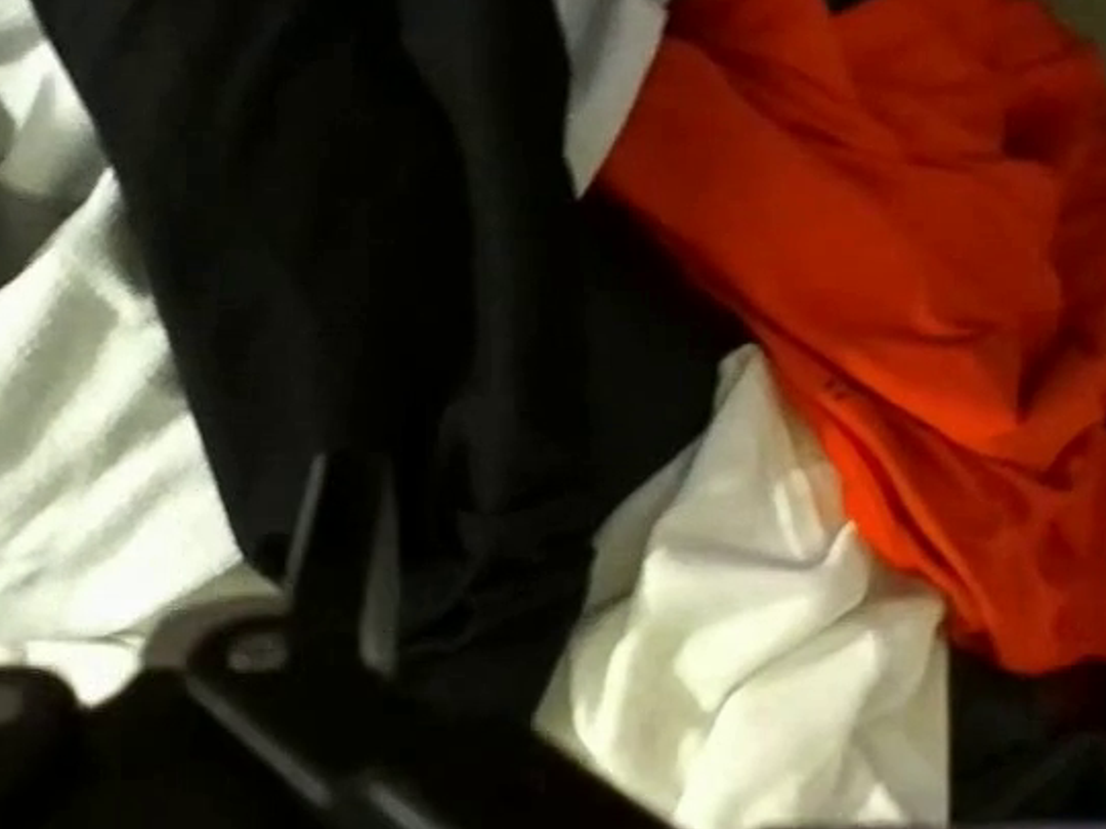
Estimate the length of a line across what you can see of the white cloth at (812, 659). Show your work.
Real size ~ 16.0 cm
Edge pixels: (616, 518), (948, 757)
Size in pixels = sqrt((948 - 616)**2 + (757 - 518)**2) = 409 px
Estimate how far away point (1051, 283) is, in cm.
63.7
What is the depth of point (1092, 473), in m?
0.637
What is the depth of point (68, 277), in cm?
47.4
